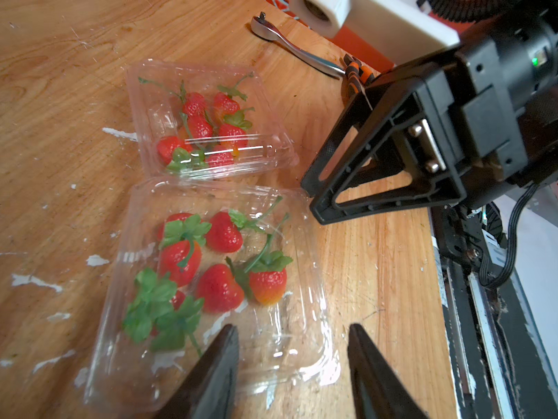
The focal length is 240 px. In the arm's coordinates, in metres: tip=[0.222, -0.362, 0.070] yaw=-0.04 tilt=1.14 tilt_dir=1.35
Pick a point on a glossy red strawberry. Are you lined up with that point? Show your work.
Glossy red strawberry: at (218, 288)
Where the gripper would land if lowered straight down: (259, 351)
Gap right in the image ≈ -0.029 m
Gap up in the image ≈ 0.028 m
Image right, in the arm's axes = (cos(yaw), sin(yaw)) = (cos(-0.04), sin(-0.04)) = (0.999, -0.040)
Image up, in the arm's axes = (-sin(yaw), cos(yaw)) = (0.040, 0.999)
Move = gap right × image right + gap up × image up = -0.029 × (0.999, -0.040) + 0.028 × (0.040, 0.999) = (-0.028, 0.029) m
Target = tip + move = (0.222, -0.362) + (-0.028, 0.029) = (0.194, -0.333) m
Length of the move = √((-0.028)² + 0.029²) = 0.040 m
Lined up (within 0.02 m)? 0.040 ≥ 0.02, so no
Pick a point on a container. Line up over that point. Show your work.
Container: at (248, 146)
Where the gripper would land if lowered straight down: (259, 351)
Gap right in the image ≈ -0.026 m
Gap up in the image ≈ 0.132 m
Image right, in the arm's axes = (cos(yaw), sin(yaw)) = (cos(-0.04), sin(-0.04)) = (0.999, -0.040)
Image up, in the arm's axes = (-sin(yaw), cos(yaw)) = (0.040, 0.999)
Move = gap right × image right + gap up × image up = -0.026 × (0.999, -0.040) + 0.132 × (0.040, 0.999) = (-0.021, 0.133) m
Target = tip + move = (0.222, -0.362) + (-0.021, 0.133) = (0.201, -0.229) m
Length of the move = √((-0.021)² + 0.133²) = 0.135 m
Lined up before the move (within 0.02 m)? 0.135 ≥ 0.02, so no
